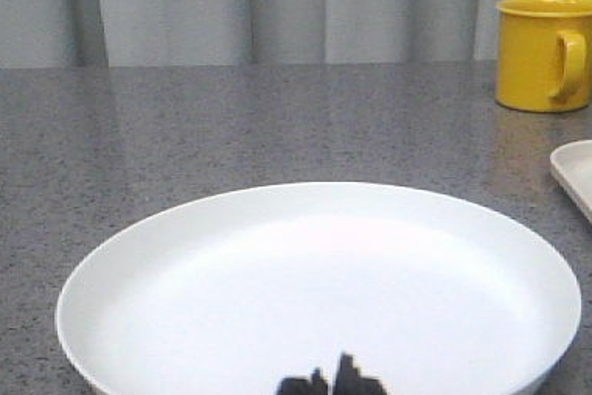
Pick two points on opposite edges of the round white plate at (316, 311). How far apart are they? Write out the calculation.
Actual span: about 17.3 cm
Edges: (56, 333), (581, 306)
Apparent span = sqrt((581 - 56)^2 + (333 - 306)^2) = 526 px
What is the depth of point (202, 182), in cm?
43.8
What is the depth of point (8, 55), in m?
0.70
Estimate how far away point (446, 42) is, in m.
0.72
